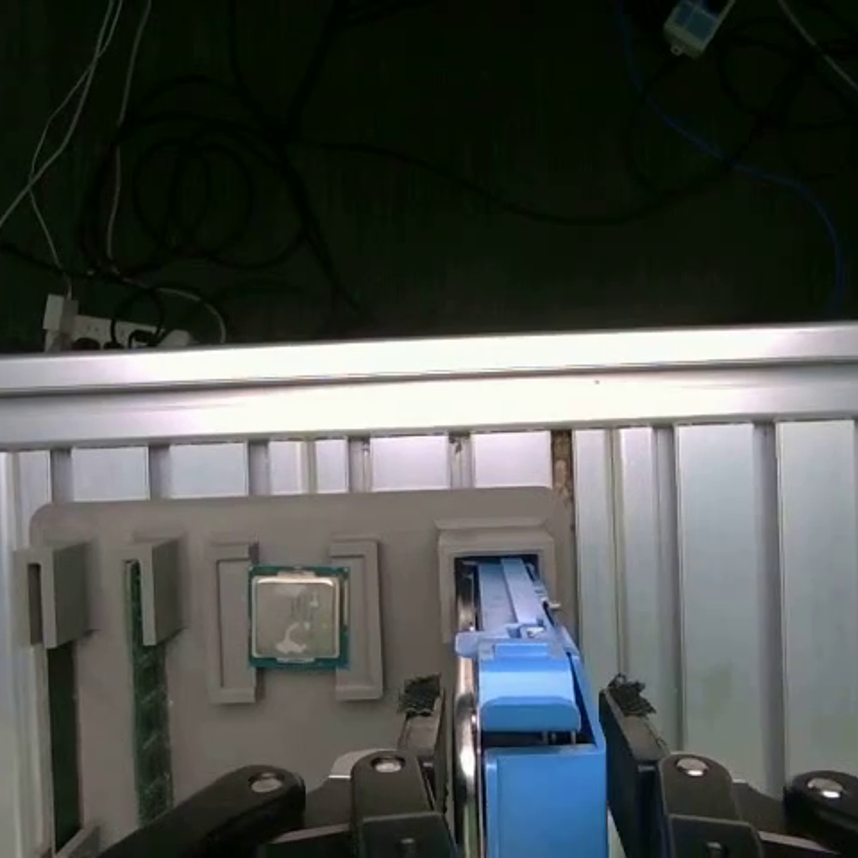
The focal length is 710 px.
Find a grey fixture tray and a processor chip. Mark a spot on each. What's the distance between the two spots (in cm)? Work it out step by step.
Grey fixture tray: at (412, 519), depth: about 27.1 cm
Processor chip: at (297, 617), depth: about 25.9 cm
Difference across the image: about 5.4 cm
Depth difference = 27.1 - 25.9 = 1.2 cm
Distance = sqrt(difference across the image^2 + depth difference^2) = sqrt(5.4^2 + 1.2^2) = 5.5 cm
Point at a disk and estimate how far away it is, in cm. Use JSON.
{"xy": [526, 671], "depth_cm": 12.5}
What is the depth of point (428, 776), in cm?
10.4
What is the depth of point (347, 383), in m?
0.280
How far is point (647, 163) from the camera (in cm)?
110.3
